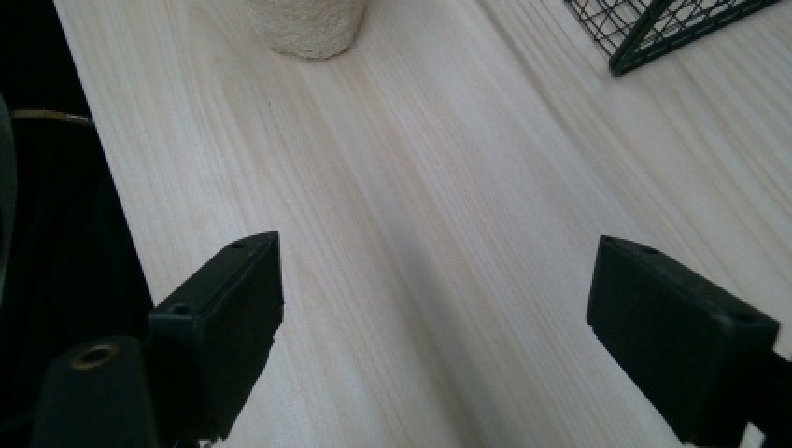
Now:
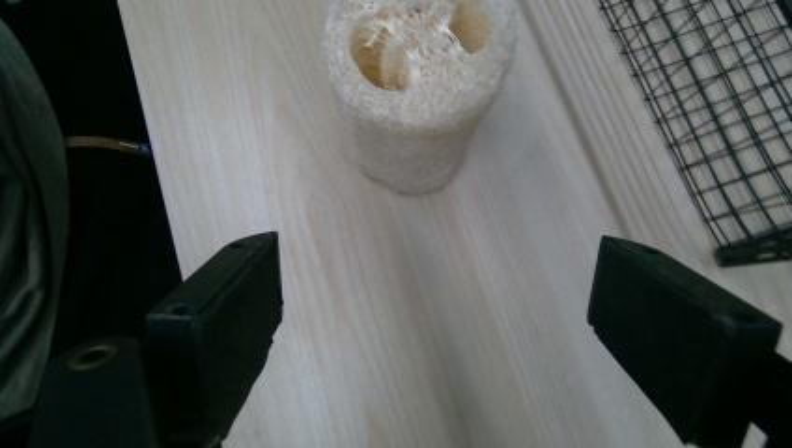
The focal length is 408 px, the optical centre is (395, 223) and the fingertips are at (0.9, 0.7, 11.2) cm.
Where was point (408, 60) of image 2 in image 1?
out of view
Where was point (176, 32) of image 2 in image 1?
out of view
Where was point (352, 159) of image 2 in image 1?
[260, 36]
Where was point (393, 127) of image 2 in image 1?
out of view
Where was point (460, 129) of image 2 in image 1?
out of view
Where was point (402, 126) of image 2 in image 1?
out of view
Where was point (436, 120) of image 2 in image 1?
out of view
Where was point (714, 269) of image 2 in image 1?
[612, 84]
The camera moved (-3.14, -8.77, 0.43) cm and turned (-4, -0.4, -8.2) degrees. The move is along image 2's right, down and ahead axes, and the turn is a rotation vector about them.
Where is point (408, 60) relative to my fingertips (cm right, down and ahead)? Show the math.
In image 1: out of view, so can't triangulate
Depth by eye ≈ 12.7 cm
Right of the camera = (x − centre x) × depth ÷ focal length = (408 − 395) × 12.7 ÷ 408 = 0.4 cm
Down from the camera = (y − centre y) × depth ÷ focal length = (60 − 223) × 12.7 ÷ 408 = -5.1 cm
From the fingertips = (right, down, depth) − fingertips = (0.4, -5.1, 12.7) − (0.9, 0.7, 11.2) = (-0.5, -5.8, 1.5) cm
Would closing now pinch that exact spot? no
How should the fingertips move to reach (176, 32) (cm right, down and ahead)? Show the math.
In image 1: out of view, so can't triangulate
Depth by eye ≈ 21.9 cm
Right of the camera ≈ -11.9 cm
Down from the camera ≈ -10.4 cm
From the fingertips = (right, down, depth) − fingertips = (-11.9, -10.4, 21.9) − (0.9, 0.7, 11.2) = (-12.8, -11.1, 10.7) cm
Would closing now pinch that exact spot? no
